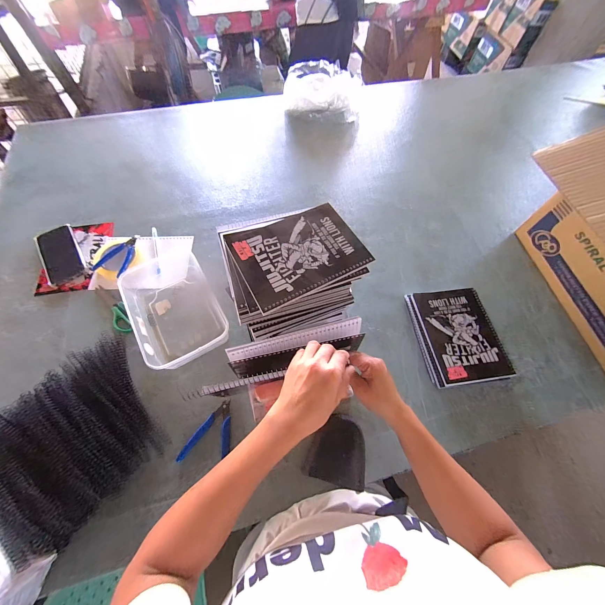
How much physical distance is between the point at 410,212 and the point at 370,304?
0.316 metres

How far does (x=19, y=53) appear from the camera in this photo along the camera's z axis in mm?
1558

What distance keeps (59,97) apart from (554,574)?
9.744 ft

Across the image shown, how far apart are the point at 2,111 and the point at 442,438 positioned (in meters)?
2.730

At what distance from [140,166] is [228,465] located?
915 mm

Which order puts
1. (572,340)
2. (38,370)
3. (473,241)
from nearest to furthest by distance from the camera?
(38,370) → (572,340) → (473,241)

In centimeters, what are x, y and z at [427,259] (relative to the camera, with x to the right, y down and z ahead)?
(31.0, -10.6, 66.1)

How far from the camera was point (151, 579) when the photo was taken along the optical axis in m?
0.251

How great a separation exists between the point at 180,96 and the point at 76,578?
1833mm

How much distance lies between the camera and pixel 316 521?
38.0 centimetres

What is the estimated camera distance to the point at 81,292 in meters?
0.611

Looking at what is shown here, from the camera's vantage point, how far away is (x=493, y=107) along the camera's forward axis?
3.538 feet

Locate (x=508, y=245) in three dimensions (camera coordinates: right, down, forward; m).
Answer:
(0.542, -0.150, 0.702)

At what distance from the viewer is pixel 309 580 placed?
23.5 cm

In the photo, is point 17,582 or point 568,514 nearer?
point 17,582

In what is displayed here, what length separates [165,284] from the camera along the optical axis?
622 millimetres

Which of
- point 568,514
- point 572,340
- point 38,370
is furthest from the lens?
point 568,514

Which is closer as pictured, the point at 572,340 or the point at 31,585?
the point at 31,585

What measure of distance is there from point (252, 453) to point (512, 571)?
0.285 m

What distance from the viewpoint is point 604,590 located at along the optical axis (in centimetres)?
21.7

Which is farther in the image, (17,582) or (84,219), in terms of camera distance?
(84,219)

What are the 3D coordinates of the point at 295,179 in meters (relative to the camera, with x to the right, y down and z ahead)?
(-0.021, -0.365, 0.793)

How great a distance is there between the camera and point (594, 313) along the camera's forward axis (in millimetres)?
558
